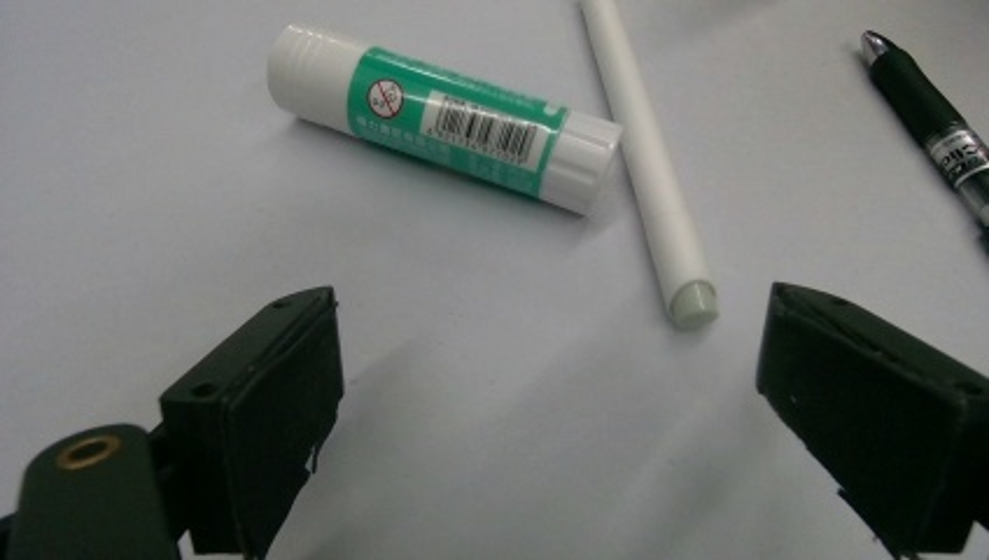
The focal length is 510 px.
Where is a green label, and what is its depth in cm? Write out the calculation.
Pixel: (428, 110)
Endpoints: (350, 84), (549, 152)
Size in pixels = √((549 − 350)² + (152 − 84)²) = 210 px
Physical size ≈ 5.6 cm
Depth = focal length × physical size ÷ size in pixels = 510 × 5.6 ÷ 210 = 13.6 cm
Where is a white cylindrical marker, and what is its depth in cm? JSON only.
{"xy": [677, 262], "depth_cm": 12.4}
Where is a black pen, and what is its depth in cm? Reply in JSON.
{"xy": [957, 148], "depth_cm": 15.4}
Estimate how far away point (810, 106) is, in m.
0.17
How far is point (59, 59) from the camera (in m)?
0.16
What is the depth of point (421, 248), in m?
0.13
